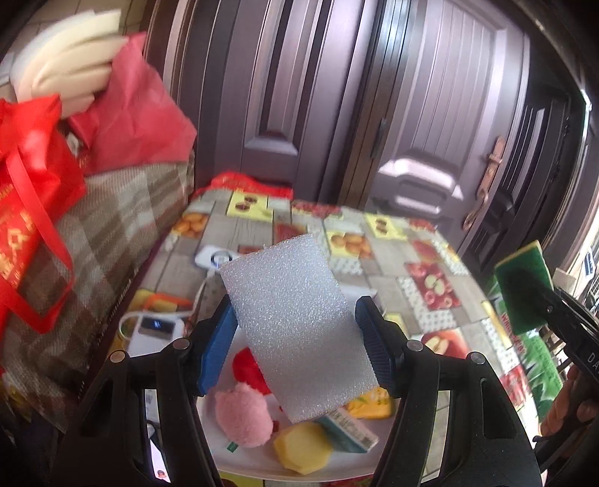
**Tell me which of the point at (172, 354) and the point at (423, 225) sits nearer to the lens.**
The point at (172, 354)

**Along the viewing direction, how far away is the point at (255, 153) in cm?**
84 cm

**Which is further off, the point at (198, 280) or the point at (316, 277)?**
The point at (198, 280)

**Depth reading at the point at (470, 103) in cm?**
64 cm

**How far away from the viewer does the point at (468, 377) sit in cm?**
5 cm

